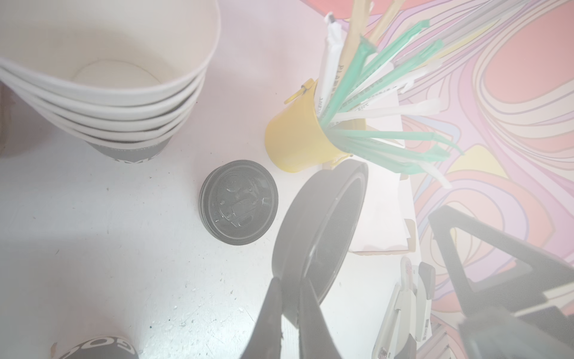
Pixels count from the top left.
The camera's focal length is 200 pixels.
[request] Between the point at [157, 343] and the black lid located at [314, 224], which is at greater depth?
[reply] Ranking the point at [157, 343] and the black lid located at [314, 224] by depth, the farther comes out as the point at [157, 343].
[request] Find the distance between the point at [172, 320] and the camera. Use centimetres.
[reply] From the lens, the point at [172, 320] is about 21 cm away.
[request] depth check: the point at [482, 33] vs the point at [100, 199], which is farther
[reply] As for the point at [482, 33] and the point at [100, 199], the farther away is the point at [482, 33].
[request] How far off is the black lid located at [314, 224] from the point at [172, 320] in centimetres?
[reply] The straight-line distance between the point at [172, 320] and the black lid located at [314, 224] is 22 cm.
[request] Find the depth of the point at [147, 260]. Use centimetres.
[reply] The estimated depth of the point at [147, 260] from the camera is 21 cm.
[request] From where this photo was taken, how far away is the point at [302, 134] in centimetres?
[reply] From the viewpoint of this photo, the point at [302, 134] is 24 cm away.
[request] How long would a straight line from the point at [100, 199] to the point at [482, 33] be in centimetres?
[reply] A straight line from the point at [100, 199] to the point at [482, 33] would be 82 cm long.
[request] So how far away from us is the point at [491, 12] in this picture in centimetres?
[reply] The distance between the lens and the point at [491, 12] is 48 cm.
